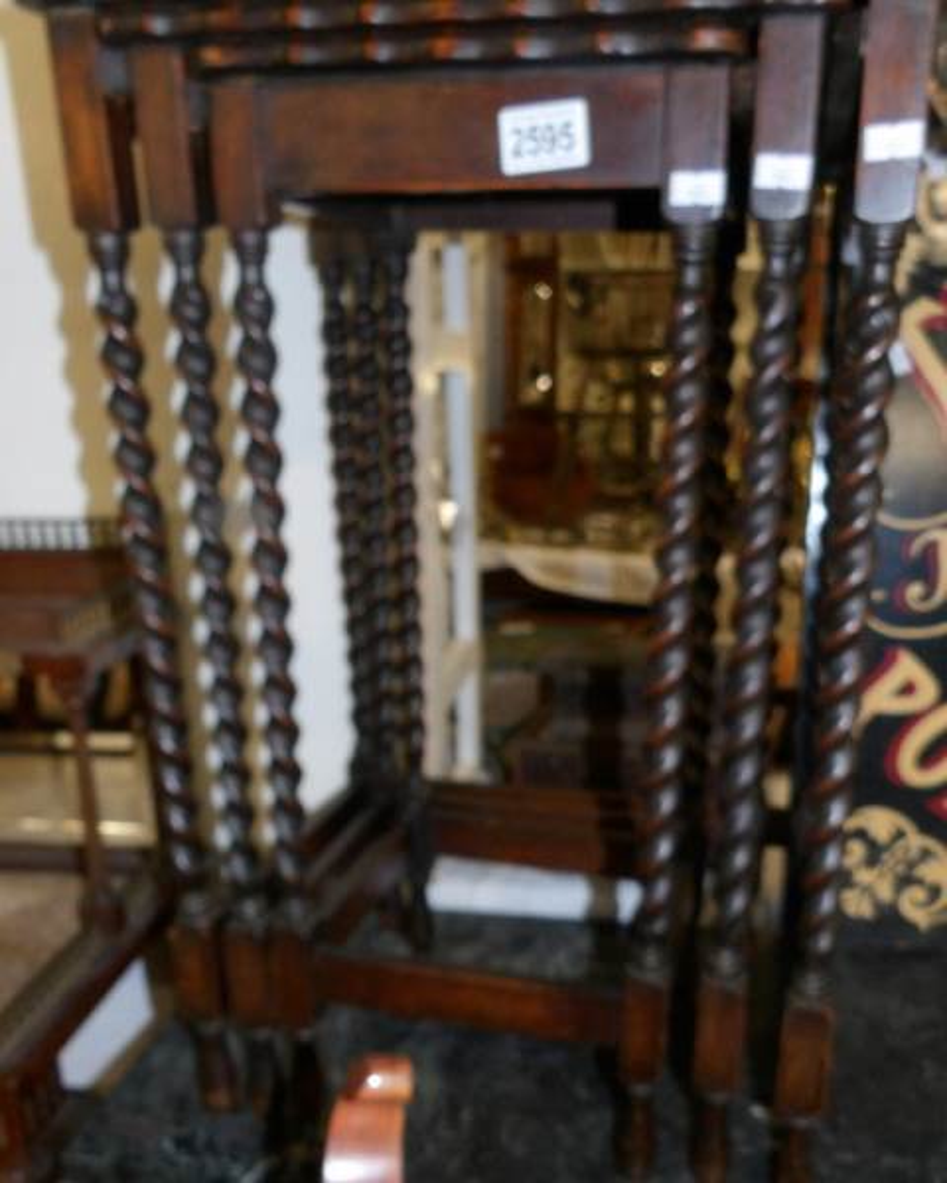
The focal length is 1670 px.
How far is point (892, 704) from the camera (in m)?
1.227
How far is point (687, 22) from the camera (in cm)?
85.2
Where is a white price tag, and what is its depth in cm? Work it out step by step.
Pixel: (543, 137)
Edges: (500, 146), (588, 127)
Size in pixels = √((588 - 500)² + (146 - 127)²) = 90 px
True size ≈ 4.8 cm
Depth = focal length · true size / size in pixels = 1670 · 4.8 / 90 = 89.1 cm
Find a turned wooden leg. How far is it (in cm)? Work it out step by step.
Pixel: (750, 695)
Edges: (711, 1176), (790, 221)
Size in pixels = √((790 - 711)² + (1176 - 221)²) = 958 px
True size ≈ 53.7 cm
Depth = focal length · true size / size in pixels = 1670 · 53.7 / 958 = 93.6 cm
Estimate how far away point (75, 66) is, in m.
0.929
